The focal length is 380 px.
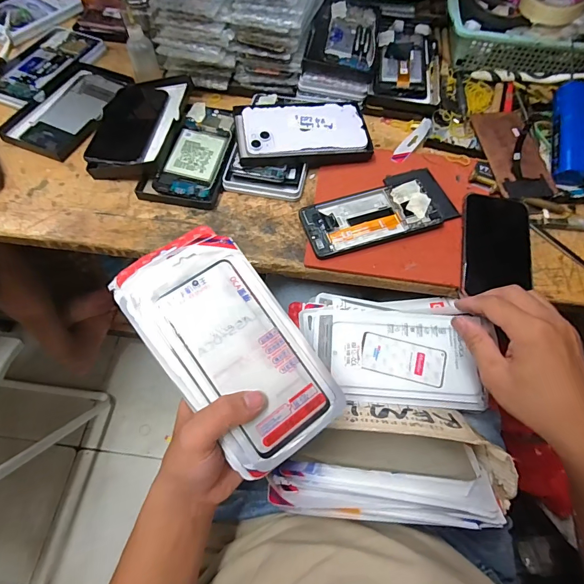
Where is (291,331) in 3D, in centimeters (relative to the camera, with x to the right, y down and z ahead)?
(-0.1, 3.4, 32.5)

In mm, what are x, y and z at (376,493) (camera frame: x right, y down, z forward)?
(74, 177, 334)

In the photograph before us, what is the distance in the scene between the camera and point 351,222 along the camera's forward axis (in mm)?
455

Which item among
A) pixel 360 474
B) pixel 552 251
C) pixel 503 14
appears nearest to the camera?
pixel 360 474

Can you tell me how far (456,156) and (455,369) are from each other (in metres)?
0.29

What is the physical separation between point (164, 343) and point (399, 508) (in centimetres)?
24.3

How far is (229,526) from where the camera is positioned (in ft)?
1.30

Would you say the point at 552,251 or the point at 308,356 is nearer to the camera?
the point at 308,356

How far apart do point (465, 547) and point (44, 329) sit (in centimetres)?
85.3

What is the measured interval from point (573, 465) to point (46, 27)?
882 millimetres

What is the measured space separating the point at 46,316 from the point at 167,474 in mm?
667

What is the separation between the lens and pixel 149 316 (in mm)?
308

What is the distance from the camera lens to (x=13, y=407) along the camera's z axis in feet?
3.07

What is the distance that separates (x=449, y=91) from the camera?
55.6cm

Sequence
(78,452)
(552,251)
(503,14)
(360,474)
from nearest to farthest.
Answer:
1. (360,474)
2. (552,251)
3. (503,14)
4. (78,452)

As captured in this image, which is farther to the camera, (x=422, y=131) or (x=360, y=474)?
(x=422, y=131)

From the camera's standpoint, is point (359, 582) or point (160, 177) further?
point (160, 177)

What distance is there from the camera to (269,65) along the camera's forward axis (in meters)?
0.52

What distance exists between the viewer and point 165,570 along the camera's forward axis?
0.30 metres

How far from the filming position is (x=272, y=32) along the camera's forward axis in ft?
1.63

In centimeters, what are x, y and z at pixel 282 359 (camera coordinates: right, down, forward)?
(-0.8, 5.6, 31.7)

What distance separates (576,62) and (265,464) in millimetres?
656

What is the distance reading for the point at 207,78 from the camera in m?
0.56
